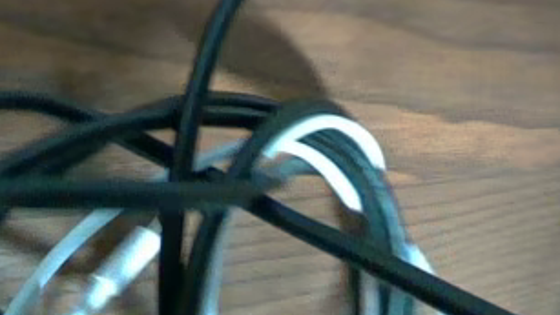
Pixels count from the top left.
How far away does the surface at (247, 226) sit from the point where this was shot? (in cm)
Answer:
The surface at (247, 226) sits about 16.9 cm away.
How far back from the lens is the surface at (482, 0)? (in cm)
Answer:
Close to 22.5 cm.
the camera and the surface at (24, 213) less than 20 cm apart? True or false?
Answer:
true
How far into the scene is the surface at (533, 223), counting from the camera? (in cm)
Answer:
I'd estimate 27.1 cm.
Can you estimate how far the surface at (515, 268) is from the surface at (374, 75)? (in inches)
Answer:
Best guess: 4.8 in.
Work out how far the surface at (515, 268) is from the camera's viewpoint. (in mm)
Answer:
It's roughly 267 mm from the lens.
